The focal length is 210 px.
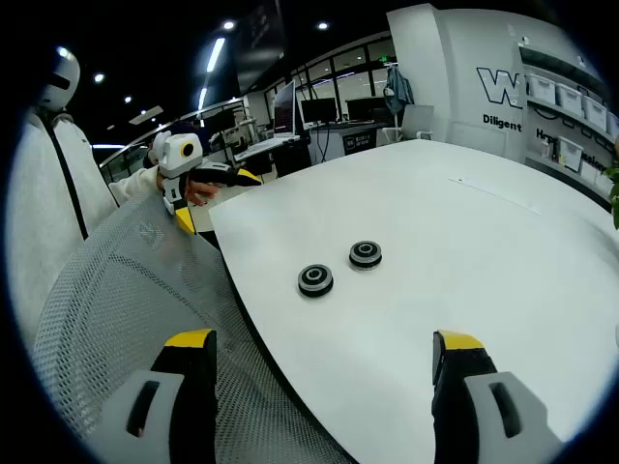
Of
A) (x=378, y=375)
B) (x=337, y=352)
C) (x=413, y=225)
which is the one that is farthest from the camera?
(x=413, y=225)

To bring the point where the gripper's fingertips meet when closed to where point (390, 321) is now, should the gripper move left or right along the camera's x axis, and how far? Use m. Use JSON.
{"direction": "right", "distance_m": 0.069}

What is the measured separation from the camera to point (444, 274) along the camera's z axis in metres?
0.21

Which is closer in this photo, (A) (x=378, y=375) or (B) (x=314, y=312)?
(A) (x=378, y=375)

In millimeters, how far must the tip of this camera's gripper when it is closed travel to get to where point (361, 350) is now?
72

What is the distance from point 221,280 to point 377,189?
0.37 m

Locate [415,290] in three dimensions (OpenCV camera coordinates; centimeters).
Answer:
(11.0, 6.0, 20.7)

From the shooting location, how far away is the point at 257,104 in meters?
4.33

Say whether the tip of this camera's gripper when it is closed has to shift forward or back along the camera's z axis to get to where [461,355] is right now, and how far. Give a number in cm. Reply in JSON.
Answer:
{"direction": "back", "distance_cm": 6.2}

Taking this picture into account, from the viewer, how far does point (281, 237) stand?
36.7cm

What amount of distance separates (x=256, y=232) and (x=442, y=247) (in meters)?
0.34

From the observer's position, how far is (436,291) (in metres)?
0.20

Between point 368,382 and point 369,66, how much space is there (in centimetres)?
397.9

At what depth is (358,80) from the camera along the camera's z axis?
113.47 inches

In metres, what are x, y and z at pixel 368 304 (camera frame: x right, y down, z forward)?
(0.055, 0.073, 0.211)

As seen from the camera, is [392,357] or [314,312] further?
[314,312]

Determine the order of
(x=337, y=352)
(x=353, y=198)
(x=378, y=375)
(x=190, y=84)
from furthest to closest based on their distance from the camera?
1. (x=190, y=84)
2. (x=353, y=198)
3. (x=337, y=352)
4. (x=378, y=375)

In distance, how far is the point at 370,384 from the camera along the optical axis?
0.454 ft

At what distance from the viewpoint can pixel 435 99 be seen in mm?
1609

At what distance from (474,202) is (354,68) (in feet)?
12.85

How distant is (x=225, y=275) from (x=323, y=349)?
0.23 metres

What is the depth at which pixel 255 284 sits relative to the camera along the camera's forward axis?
0.917ft

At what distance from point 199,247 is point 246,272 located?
0.10 m

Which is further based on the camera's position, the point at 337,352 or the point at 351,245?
the point at 351,245

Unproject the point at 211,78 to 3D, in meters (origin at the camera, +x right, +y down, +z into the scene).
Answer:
(-2.221, -3.301, 2.849)

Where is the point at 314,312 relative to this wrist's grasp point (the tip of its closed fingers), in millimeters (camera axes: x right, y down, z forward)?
(-8, 23, 94)

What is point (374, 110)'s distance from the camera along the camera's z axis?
86.35 inches
